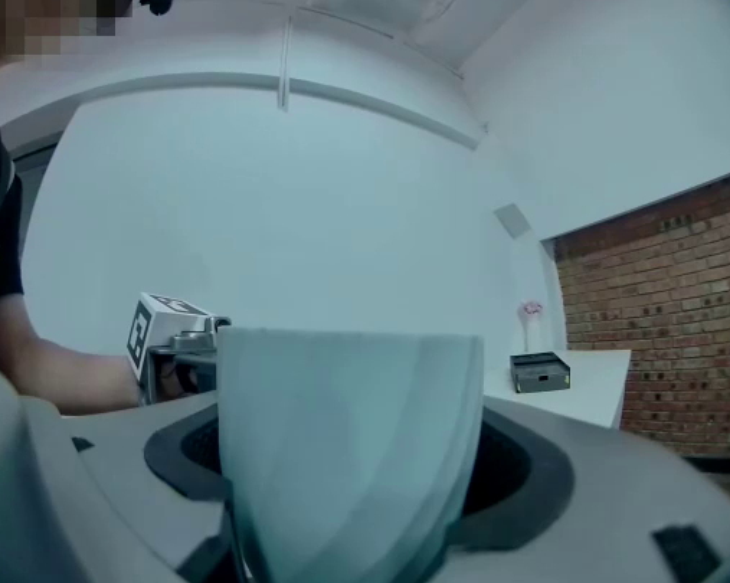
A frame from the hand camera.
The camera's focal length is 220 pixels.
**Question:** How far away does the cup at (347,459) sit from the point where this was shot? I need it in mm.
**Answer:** around 66 mm

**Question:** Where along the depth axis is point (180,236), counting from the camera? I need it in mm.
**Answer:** around 527 mm

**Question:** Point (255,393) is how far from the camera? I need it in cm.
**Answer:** around 6.7 cm

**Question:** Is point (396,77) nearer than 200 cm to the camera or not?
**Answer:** yes

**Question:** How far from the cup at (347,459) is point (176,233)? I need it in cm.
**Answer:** around 76.9 cm

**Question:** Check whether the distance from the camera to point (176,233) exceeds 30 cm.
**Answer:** yes

